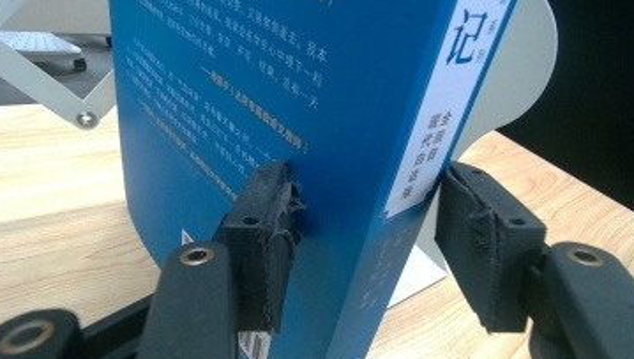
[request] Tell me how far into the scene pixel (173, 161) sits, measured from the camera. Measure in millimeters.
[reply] 163 millimeters
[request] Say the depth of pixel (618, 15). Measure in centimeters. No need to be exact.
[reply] 80 centimeters
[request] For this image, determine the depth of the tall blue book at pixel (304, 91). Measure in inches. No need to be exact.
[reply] 3 inches
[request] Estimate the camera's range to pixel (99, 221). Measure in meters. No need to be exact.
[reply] 0.23 meters
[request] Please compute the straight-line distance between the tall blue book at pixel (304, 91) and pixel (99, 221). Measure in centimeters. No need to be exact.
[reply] 20 centimeters
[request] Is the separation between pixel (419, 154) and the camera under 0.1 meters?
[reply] yep
